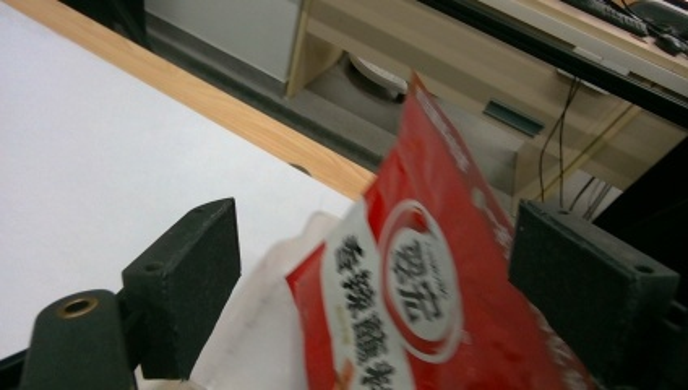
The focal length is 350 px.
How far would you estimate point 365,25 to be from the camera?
131.1cm

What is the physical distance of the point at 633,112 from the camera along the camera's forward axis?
111.4 cm

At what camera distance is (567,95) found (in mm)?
1171

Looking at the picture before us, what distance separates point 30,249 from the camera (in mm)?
282

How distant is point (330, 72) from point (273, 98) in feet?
1.495

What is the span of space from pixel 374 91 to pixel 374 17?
2.002 ft

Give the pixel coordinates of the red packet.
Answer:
(438, 277)

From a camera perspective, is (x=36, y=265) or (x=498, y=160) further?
(x=498, y=160)

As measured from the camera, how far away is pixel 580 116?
1.190 meters

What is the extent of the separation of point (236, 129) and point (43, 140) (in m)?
0.205

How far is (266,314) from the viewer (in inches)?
11.88

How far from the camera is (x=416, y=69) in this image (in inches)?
52.36

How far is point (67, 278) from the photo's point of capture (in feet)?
0.902

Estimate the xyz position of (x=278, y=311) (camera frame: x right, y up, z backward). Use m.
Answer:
(-0.057, -0.102, -0.307)

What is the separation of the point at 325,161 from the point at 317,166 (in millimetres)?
18

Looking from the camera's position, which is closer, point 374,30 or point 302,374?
point 302,374

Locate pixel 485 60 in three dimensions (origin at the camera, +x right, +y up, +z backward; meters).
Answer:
(0.493, 0.461, -1.212)

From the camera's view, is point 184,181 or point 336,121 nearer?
point 184,181
